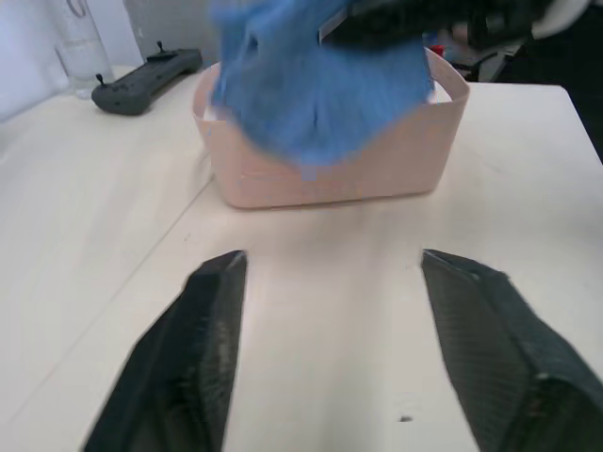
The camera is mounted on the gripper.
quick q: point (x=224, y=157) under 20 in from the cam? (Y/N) Y.
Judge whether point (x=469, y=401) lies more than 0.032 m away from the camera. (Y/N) Y.
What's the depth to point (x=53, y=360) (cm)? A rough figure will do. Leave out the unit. 26
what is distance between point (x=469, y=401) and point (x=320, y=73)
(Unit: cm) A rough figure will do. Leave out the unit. 18
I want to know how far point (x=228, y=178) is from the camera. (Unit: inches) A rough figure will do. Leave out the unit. 13
